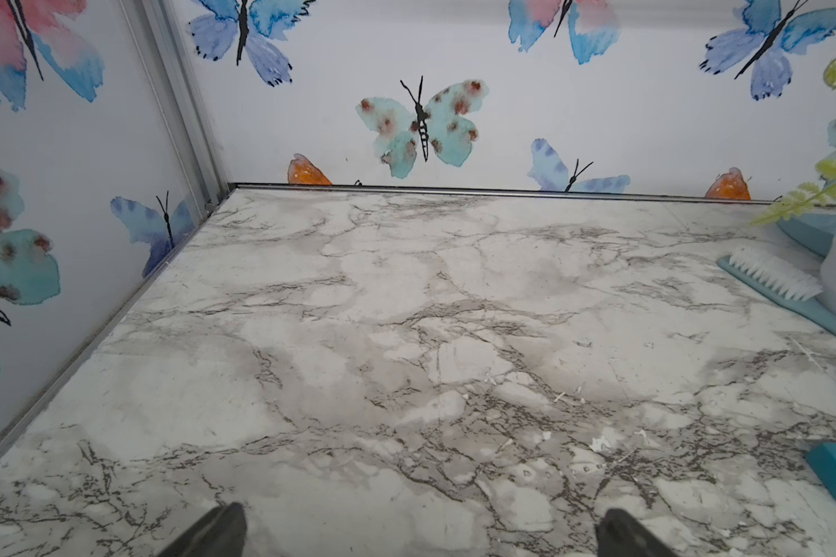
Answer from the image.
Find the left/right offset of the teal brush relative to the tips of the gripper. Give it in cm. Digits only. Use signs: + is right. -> 30.6
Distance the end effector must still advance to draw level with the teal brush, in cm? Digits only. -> 22.3
